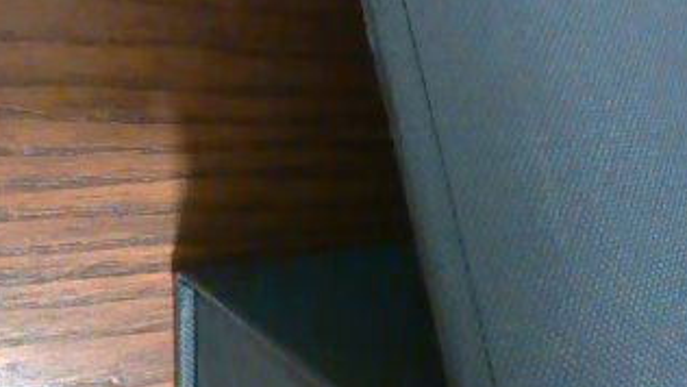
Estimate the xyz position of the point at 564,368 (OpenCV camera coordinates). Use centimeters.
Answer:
(2.3, 1.9, 7.6)

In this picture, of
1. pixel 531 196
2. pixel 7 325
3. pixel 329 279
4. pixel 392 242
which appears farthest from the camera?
pixel 392 242

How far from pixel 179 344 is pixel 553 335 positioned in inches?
3.38

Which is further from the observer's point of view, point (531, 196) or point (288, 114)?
point (288, 114)

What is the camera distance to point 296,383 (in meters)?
0.102

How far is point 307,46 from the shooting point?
5.64 inches

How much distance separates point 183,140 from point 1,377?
54mm

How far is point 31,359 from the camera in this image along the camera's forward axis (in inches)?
4.89

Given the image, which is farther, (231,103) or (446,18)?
(231,103)

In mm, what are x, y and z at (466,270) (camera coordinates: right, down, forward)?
(12, 8, 72)

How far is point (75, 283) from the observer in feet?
0.413

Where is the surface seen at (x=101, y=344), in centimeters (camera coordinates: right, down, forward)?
(-4.6, 2.9, 13.1)

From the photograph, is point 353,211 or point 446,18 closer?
point 446,18

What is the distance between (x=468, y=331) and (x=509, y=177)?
1.9 centimetres

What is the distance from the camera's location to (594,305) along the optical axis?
0.081 metres

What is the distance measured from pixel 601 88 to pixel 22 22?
0.289 ft

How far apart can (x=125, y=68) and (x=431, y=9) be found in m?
0.064

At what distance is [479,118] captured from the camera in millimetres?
80

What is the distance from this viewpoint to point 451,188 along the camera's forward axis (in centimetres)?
7.4

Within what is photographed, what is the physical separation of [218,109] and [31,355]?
5.7 cm

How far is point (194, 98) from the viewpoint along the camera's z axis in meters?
0.132

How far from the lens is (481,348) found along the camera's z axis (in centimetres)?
7.1

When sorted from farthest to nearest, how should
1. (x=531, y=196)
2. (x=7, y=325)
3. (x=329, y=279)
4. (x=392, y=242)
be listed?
(x=392, y=242)
(x=329, y=279)
(x=7, y=325)
(x=531, y=196)
